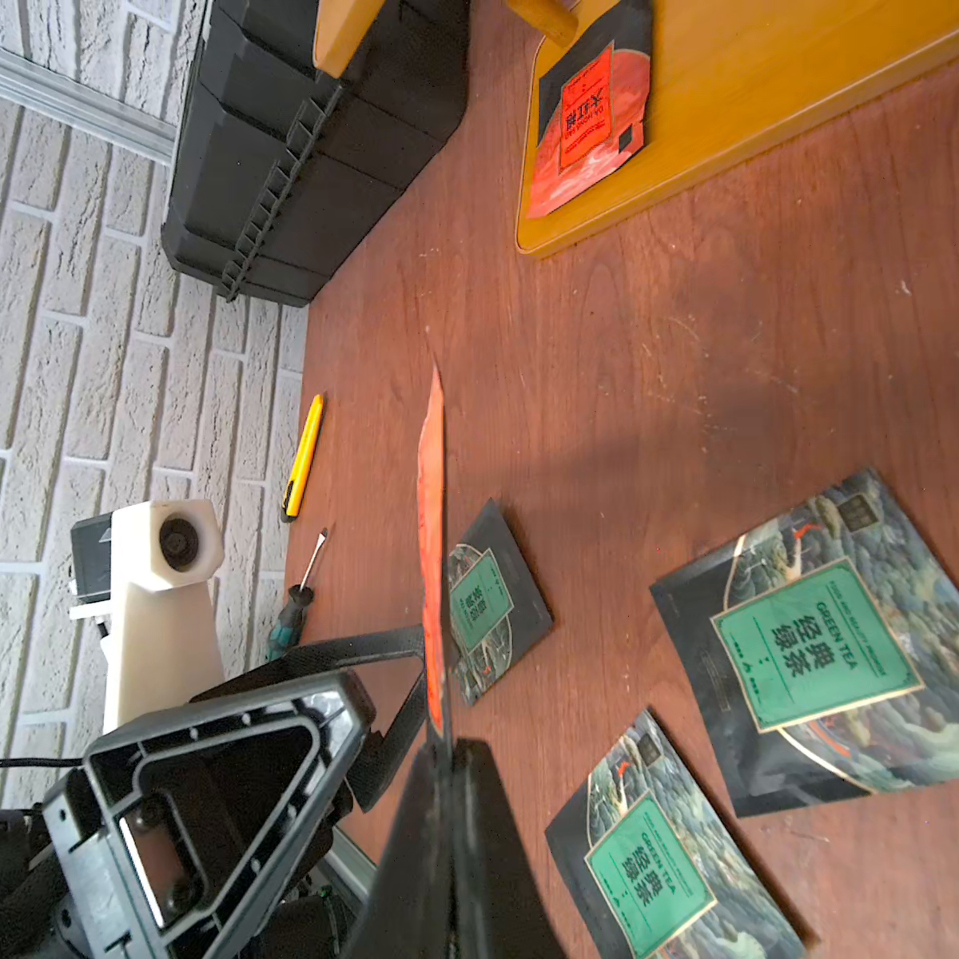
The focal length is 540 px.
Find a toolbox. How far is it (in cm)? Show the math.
Location: (302, 148)
Endpoints: (176, 149), (434, 153)
Size in pixels = √((434 - 176)² + (153 - 149)²) = 258 px
Actual size ≈ 23.4 cm
Depth = focal length × actual size / size in pixels = 540 × 23.4 / 258 = 49.0 cm
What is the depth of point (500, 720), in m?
0.293
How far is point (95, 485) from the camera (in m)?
0.637
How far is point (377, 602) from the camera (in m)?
0.445
